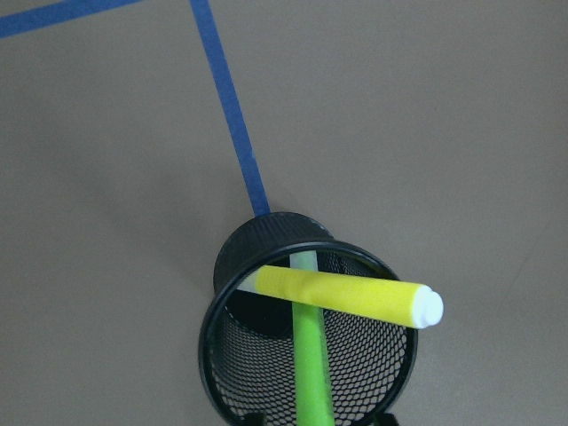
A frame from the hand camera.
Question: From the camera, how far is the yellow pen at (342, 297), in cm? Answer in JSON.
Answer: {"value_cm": 16.6}

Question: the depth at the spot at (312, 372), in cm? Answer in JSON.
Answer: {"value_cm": 17.7}

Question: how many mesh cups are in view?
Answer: just one

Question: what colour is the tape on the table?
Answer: The tape is blue.

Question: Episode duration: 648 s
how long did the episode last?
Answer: The episode lasted 648 s.

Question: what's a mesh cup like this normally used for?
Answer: holding pens and pencils

